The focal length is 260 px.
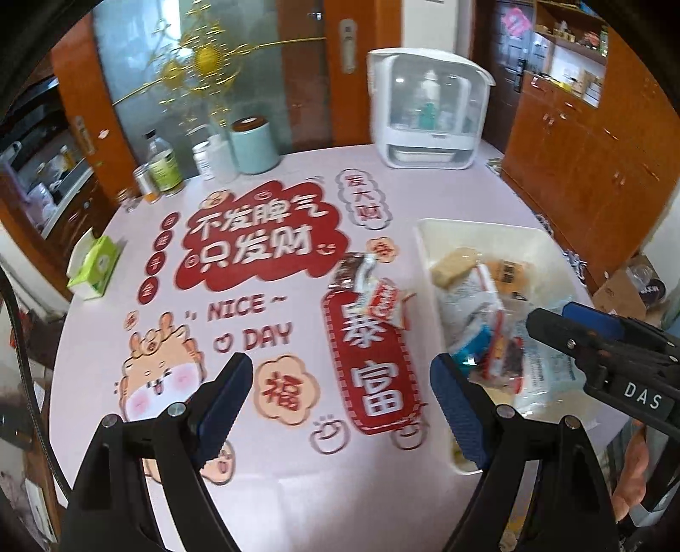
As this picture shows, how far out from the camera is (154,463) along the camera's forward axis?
228mm

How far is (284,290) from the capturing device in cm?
38.3

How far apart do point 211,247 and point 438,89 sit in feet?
1.928

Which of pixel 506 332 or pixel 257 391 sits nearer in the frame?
pixel 506 332

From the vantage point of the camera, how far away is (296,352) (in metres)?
0.328

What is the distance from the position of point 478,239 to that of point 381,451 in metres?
0.325

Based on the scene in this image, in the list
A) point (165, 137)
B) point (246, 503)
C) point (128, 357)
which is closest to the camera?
point (246, 503)

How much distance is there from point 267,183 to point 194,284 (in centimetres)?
29.6

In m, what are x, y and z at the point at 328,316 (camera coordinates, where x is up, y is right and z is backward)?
(-0.039, -0.013, -0.355)

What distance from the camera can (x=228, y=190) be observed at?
1.812 ft

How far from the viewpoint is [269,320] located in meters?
0.355

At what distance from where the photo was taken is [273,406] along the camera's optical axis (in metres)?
0.287

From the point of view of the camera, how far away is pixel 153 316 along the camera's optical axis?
36.3 centimetres

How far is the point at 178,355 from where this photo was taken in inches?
12.75

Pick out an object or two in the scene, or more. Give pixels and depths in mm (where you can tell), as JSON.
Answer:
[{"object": "green tissue box", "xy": [95, 268]}, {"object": "white lidded appliance", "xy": [429, 111], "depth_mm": 465}, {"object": "printed pink tablecloth", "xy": [297, 459], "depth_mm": 250}, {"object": "bin", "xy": [425, 238]}, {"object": "teal canister", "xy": [254, 145], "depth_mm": 521}]

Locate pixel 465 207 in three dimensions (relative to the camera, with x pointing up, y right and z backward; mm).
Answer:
(168, 266, -485)

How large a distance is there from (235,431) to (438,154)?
2.189 feet

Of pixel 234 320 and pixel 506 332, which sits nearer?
pixel 506 332
